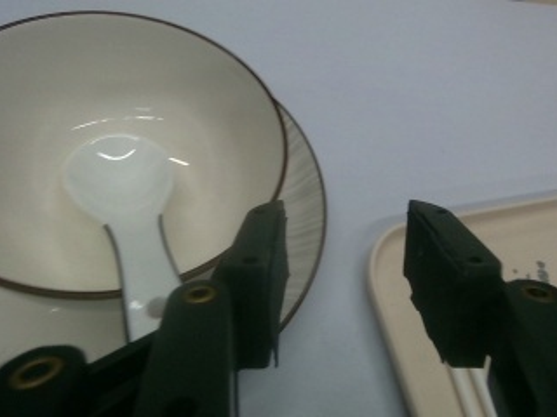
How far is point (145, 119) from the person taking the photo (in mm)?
181

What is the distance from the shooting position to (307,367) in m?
0.174

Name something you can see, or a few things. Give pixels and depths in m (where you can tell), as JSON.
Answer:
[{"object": "white spoon", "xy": [127, 216]}, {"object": "bowl", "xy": [107, 80], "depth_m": 0.161}]

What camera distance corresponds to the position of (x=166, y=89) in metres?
0.173

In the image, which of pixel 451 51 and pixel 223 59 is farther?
pixel 451 51

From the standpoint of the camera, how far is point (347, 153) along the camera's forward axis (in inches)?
9.40

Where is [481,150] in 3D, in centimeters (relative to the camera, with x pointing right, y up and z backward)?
(15.1, 4.3, -26.8)

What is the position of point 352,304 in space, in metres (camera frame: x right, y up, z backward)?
(0.039, -0.050, -0.194)

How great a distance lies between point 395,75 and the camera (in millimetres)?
284

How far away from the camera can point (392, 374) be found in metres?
0.181

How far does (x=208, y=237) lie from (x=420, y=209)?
11.8 centimetres

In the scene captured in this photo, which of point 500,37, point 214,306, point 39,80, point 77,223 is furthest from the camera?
point 500,37

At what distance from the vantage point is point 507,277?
218 millimetres

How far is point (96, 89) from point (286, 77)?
131 mm

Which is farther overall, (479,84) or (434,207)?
(479,84)

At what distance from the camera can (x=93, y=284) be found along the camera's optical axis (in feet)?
0.545

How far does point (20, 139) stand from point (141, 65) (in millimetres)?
54

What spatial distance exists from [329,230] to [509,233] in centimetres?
12.3
